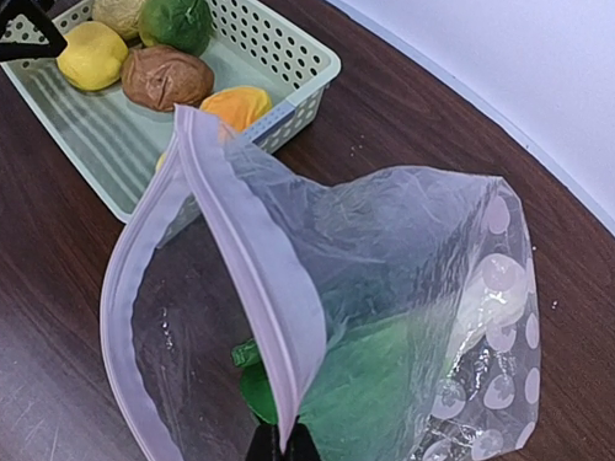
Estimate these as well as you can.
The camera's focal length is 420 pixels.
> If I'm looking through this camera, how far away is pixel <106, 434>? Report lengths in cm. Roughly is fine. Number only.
27
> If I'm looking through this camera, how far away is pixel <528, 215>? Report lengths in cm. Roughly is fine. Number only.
38
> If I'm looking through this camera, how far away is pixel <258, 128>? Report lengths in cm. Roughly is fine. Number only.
28
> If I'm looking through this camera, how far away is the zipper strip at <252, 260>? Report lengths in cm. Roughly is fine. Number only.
9
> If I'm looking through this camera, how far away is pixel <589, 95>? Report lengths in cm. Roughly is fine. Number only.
34
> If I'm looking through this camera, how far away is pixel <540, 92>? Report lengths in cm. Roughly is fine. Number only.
38
